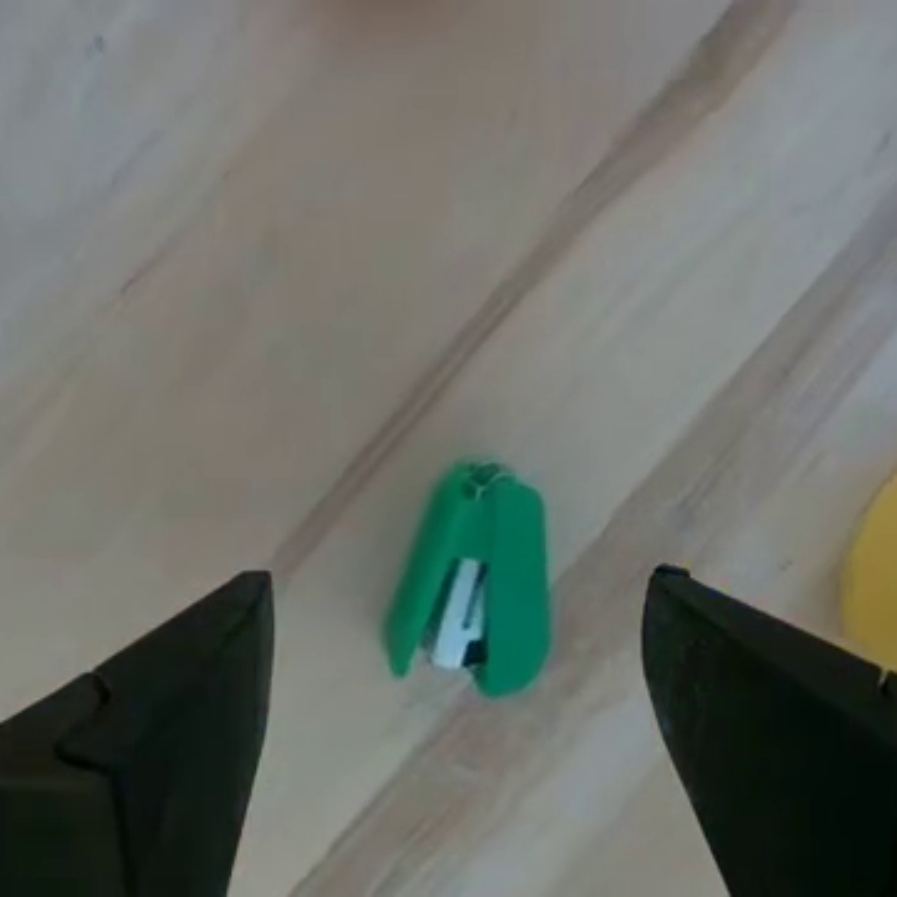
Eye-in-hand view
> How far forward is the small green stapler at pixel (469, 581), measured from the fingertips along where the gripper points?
0.025m
